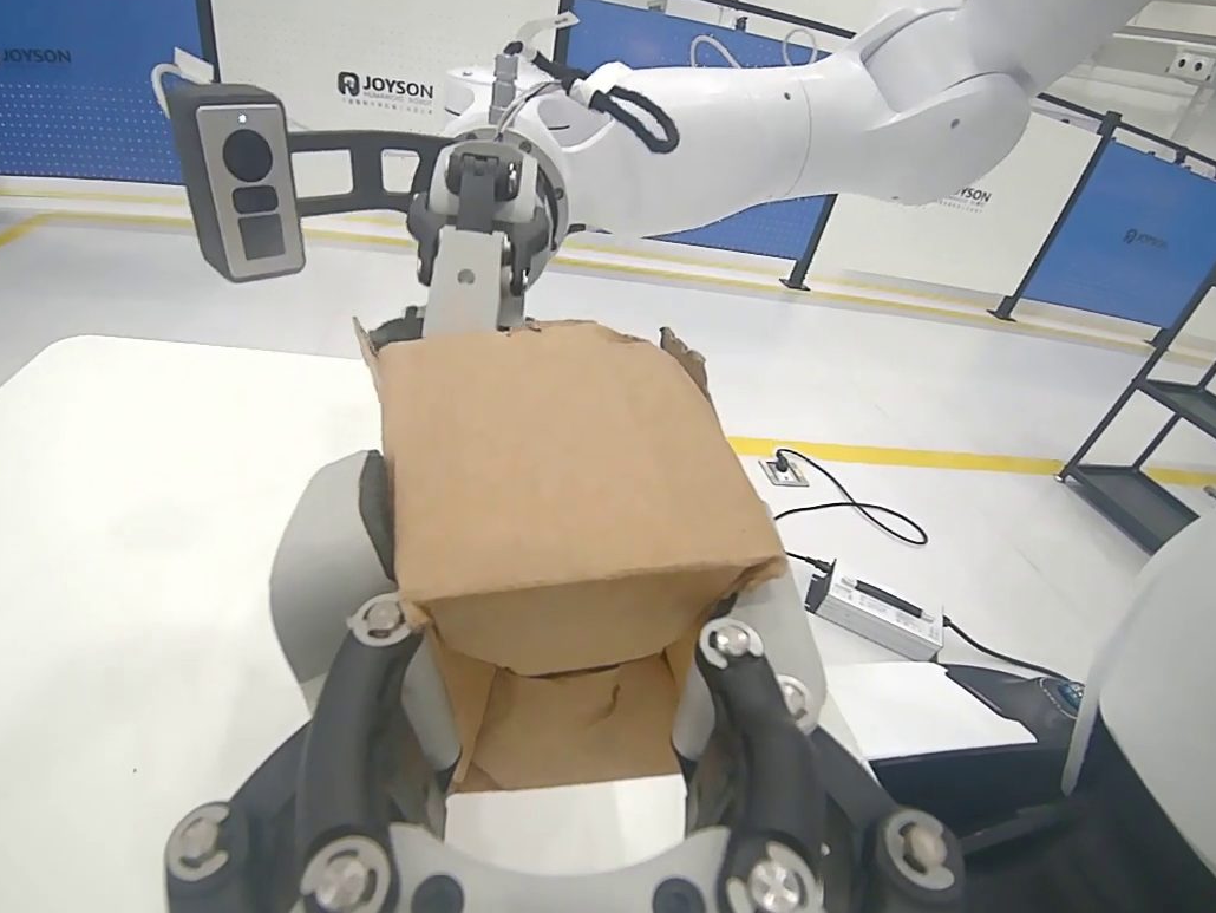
Input: What does the brown corrugated cardboard carton measure across in metres? Tell me briefly.
Output: Around 0.064m, I'd say.
Input: Give an estimate of the overall length of the brown corrugated cardboard carton. Use metres. Answer in a sentence.
Output: I'd put the brown corrugated cardboard carton at 0.103m.
